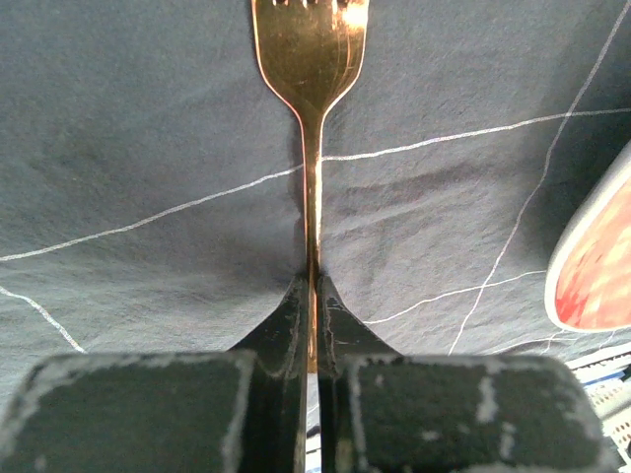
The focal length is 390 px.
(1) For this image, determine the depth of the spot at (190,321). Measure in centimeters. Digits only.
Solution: 13.7
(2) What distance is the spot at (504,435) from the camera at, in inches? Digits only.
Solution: 1.2
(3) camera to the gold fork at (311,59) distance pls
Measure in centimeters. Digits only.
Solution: 8.4
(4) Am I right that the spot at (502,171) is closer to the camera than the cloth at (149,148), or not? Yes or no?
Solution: no
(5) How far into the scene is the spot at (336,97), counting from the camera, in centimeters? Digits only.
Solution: 9.3
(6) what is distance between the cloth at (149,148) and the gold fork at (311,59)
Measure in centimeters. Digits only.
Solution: 4.2
